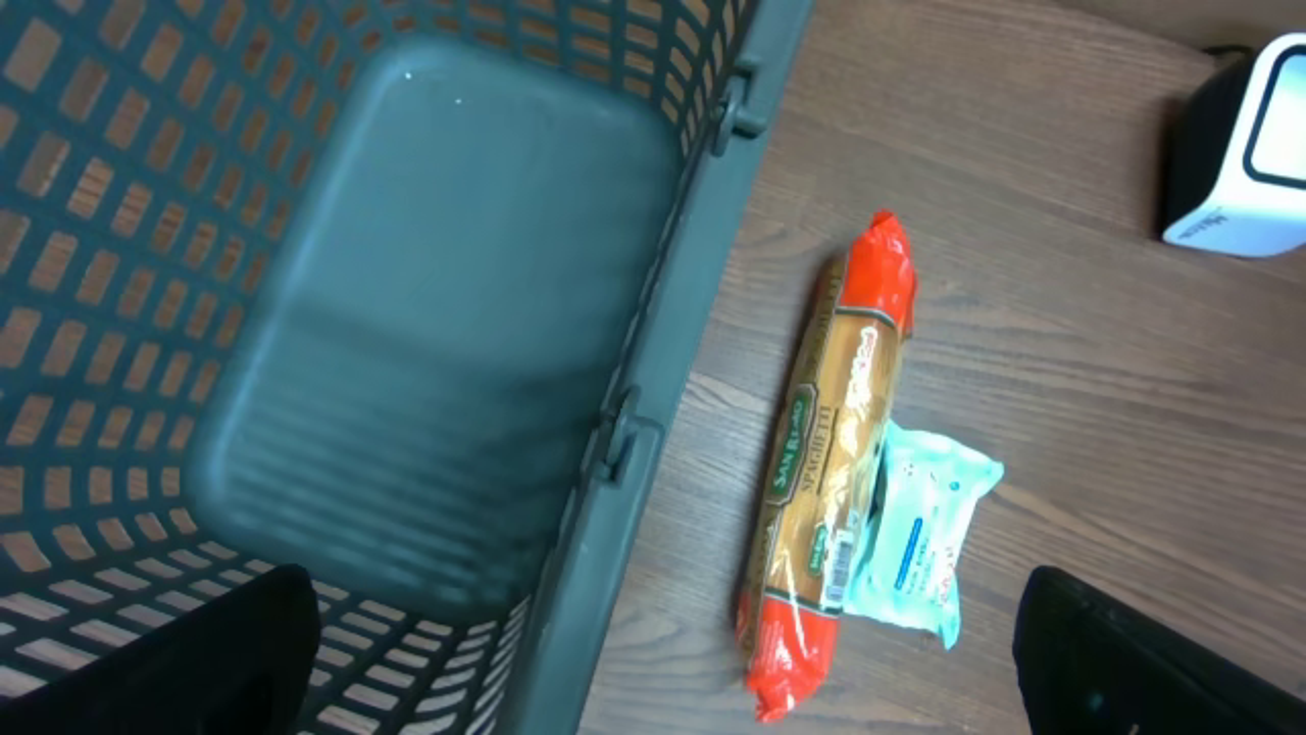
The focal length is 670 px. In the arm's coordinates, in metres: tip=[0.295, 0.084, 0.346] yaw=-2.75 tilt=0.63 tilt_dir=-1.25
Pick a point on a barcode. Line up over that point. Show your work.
Barcode: pixel (845, 544)
Spot straight below the gripper: (626, 511)
Offset right in the picture ~ 0.129 m
Offset up in the picture ~ -0.017 m
Picture right, in the arm's axes = (cos(yaw), sin(yaw)) = (cos(-2.75), sin(-2.75)) = (-0.924, -0.382)
Picture up, in the arm's axes = (-sin(yaw), cos(yaw)) = (0.382, -0.924)
Move = offset right * picture right + offset up * picture up = 0.129 * (-0.924, -0.382) + (-0.017) * (0.382, -0.924) = (-0.126, -0.034) m
Goal = tip + move = (0.295, 0.084) + (-0.126, -0.034) = (0.169, 0.050) m
Length of the move = sqrt((-0.126)**2 + (-0.034)**2) = 0.131 m
Lined up before the move (within 0.02 m)? 0.131 >= 0.02, so no
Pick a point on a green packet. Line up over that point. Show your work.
Green packet: pixel (935, 476)
Spot straight below the gripper: (626, 511)
Offset right in the picture ~ 0.198 m
Offset up in the picture ~ 0.023 m
Picture right, in the arm's axes = (cos(yaw), sin(yaw)) = (cos(-2.75), sin(-2.75)) = (-0.924, -0.382)
Picture up, in the arm's axes = (-sin(yaw), cos(yaw)) = (0.382, -0.924)
Move = offset right * picture right + offset up * picture up = 0.198 * (-0.924, -0.382) + 0.023 * (0.382, -0.924) = (-0.174, -0.097) m
Goal = tip + move = (0.295, 0.084) + (-0.174, -0.097) = (0.121, -0.013) m
Length of the move = sqrt((-0.174)**2 + (-0.097)**2) = 0.199 m
Lined up before the move (within 0.02 m)? 0.199 >= 0.02, so no
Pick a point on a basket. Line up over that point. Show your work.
Basket: pixel (374, 211)
Spot straight below the gripper: (626, 511)
Offset right in the picture ~ -0.171 m
Offset up in the picture ~ 0.196 m
Picture right, in the arm's axes = (cos(yaw), sin(yaw)) = (cos(-2.75), sin(-2.75)) = (-0.924, -0.382)
Picture up, in the arm's axes = (-sin(yaw), cos(yaw)) = (0.382, -0.924)
Move = offset right * picture right + offset up * picture up = -0.171 * (-0.924, -0.382) + 0.196 * (0.382, -0.924) = (0.233, -0.116) m
Goal = tip + move = (0.295, 0.084) + (0.233, -0.116) = (0.528, -0.032) m
Length of the move = sqrt(0.233**2 + (-0.116)**2) = 0.260 m
Lined up before the move (within 0.02 m)? 0.260 >= 0.02, so no
